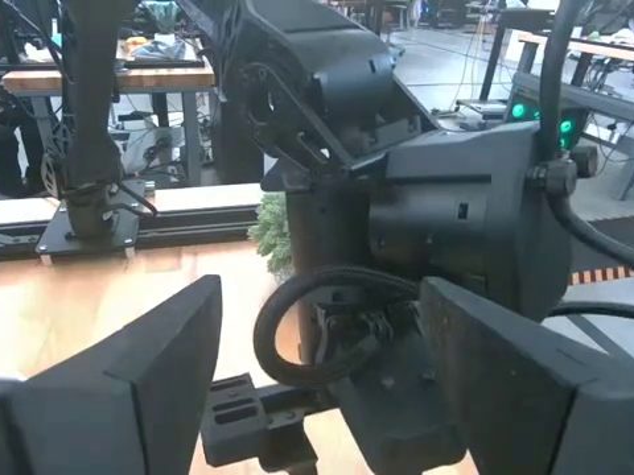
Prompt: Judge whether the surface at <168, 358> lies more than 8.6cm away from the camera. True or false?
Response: False.

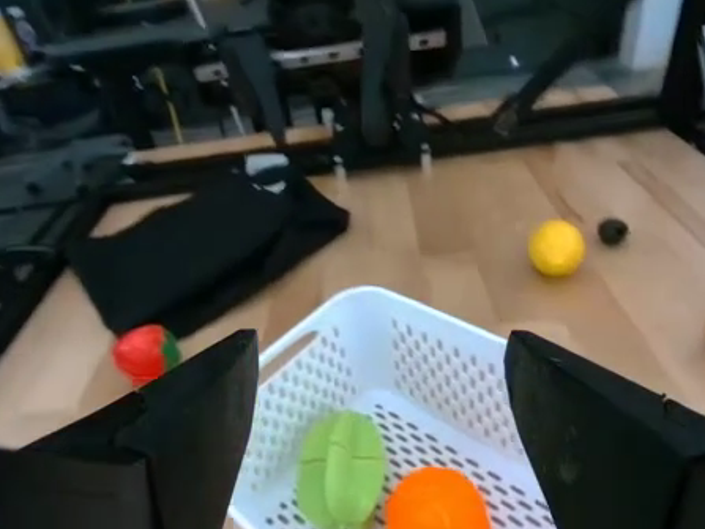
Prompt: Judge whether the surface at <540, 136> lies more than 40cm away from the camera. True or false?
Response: True.

